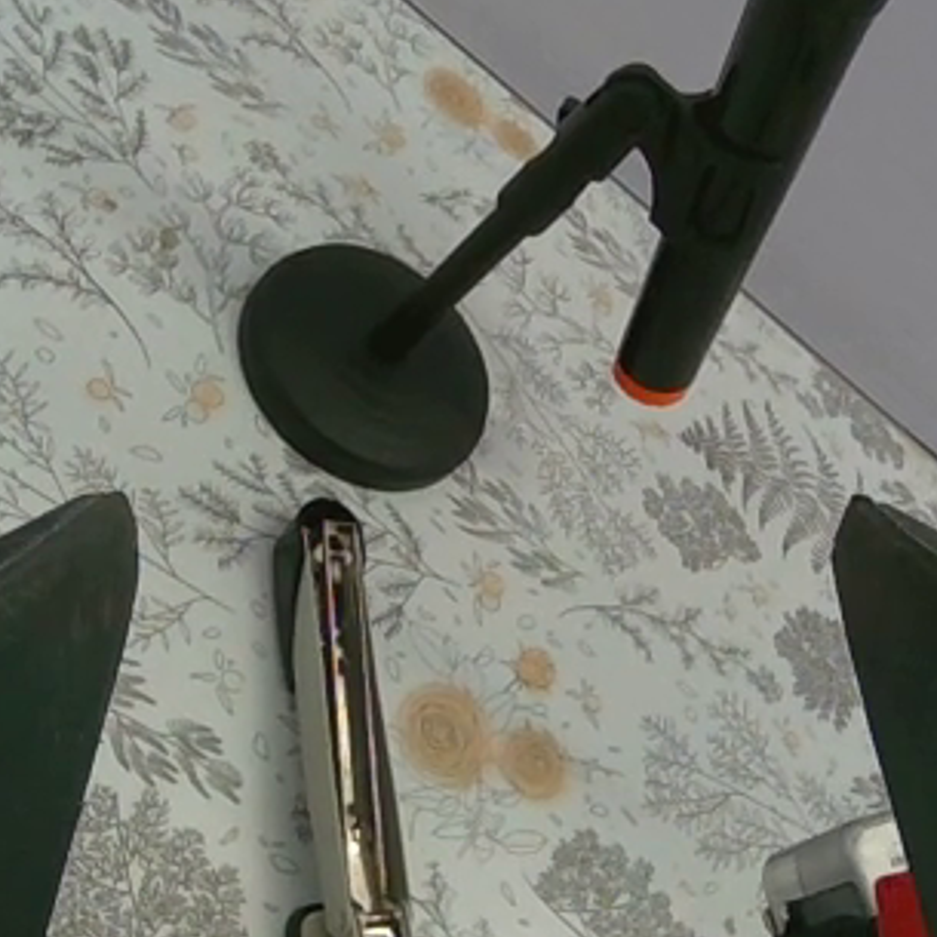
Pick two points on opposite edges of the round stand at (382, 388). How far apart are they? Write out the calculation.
Real span ~ 11.0 cm
Opposite edges: (270, 269), (453, 464)
Span in pixels = sqrt((453 - 270)**2 + (464 - 269)**2) = 267 px
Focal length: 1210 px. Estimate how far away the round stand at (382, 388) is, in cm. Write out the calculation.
Distance from the camera = focal length * real span / span in pixels = 1210 * 11.0 / 267 = 49.9 cm
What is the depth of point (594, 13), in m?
0.673
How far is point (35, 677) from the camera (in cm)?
11.8
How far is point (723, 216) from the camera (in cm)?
40.2
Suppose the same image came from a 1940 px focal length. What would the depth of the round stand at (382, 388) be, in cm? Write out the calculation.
Distance from the camera = focal length * real span / span in pixels = 1940 * 11.0 / 267 = 79.9 cm
